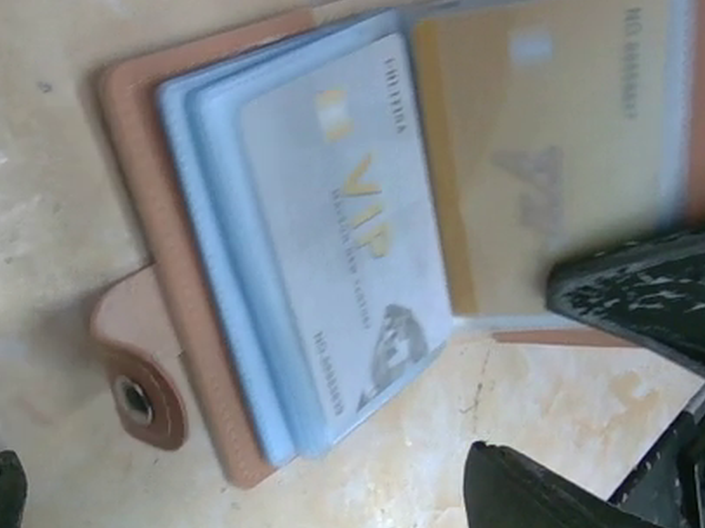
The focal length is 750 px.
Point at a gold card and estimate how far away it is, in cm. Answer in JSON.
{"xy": [547, 82], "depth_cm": 17.5}
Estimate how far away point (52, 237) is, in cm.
15.4
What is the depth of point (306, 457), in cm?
19.8
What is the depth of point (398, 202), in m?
0.195
